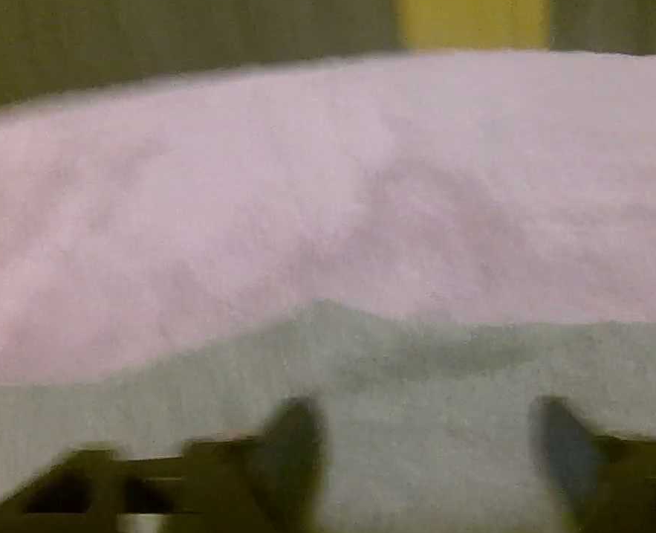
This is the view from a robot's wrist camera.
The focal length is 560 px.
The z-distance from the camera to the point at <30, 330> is 20 centimetres.
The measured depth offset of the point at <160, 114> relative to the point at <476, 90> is 5 centimetres.
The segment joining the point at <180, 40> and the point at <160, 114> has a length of 77 centimetres.
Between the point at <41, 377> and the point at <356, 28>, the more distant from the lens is the point at <356, 28>.
